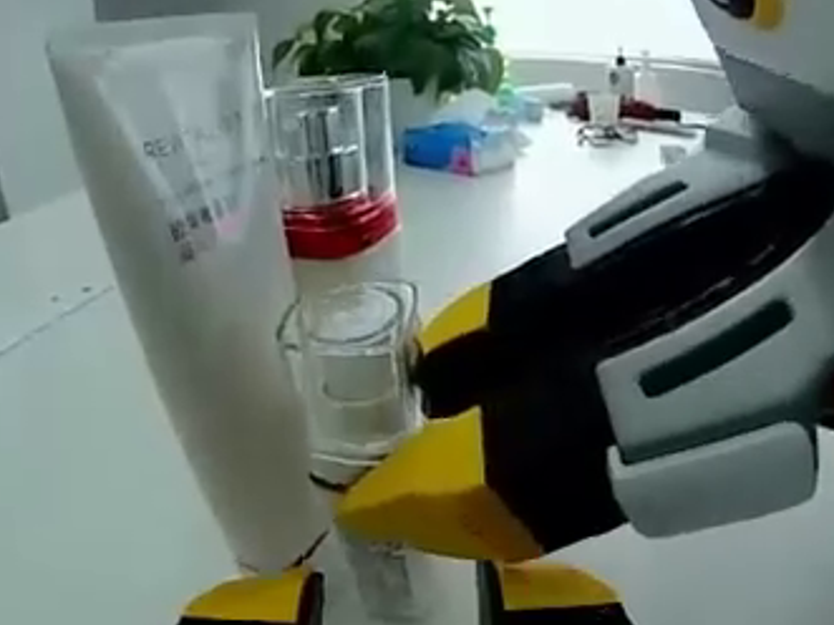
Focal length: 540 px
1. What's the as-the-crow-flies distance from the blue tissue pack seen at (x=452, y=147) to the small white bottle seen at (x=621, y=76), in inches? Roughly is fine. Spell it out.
thirty-three inches
